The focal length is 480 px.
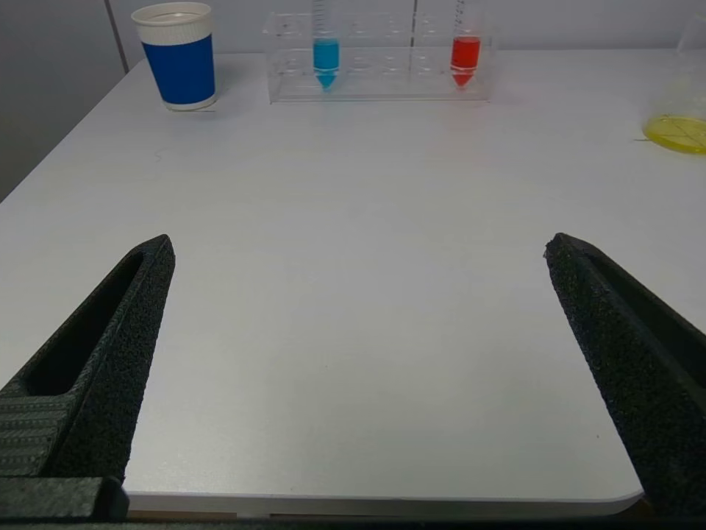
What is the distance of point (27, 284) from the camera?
30.2cm

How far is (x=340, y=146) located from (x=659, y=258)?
0.877 feet

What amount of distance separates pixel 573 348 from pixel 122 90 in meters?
0.547

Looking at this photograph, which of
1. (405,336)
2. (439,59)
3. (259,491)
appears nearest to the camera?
(259,491)

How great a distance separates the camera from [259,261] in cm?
31.9

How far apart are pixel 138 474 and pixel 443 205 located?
271 millimetres

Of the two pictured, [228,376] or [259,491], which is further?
[228,376]

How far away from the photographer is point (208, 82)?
0.494 m

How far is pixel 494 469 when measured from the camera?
0.704 ft

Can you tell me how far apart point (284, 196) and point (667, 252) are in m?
0.277

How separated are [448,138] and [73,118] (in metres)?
0.636

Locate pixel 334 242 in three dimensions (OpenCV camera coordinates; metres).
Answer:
(-0.014, -0.016, 0.336)

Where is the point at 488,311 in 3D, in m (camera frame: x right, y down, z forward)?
(0.081, 0.027, 0.288)

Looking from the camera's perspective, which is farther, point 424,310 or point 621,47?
point 621,47

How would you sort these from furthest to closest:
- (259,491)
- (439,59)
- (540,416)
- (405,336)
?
(439,59), (405,336), (540,416), (259,491)

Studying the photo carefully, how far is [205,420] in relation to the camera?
0.756ft

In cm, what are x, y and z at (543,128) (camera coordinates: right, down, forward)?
(18.7, -13.4, 47.4)

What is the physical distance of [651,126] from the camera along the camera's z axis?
457 millimetres

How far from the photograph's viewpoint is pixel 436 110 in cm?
50.4

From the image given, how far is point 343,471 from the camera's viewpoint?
21.3cm

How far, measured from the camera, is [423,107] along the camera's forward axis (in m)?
0.506

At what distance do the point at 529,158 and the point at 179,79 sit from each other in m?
0.351

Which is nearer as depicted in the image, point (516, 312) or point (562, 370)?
point (562, 370)
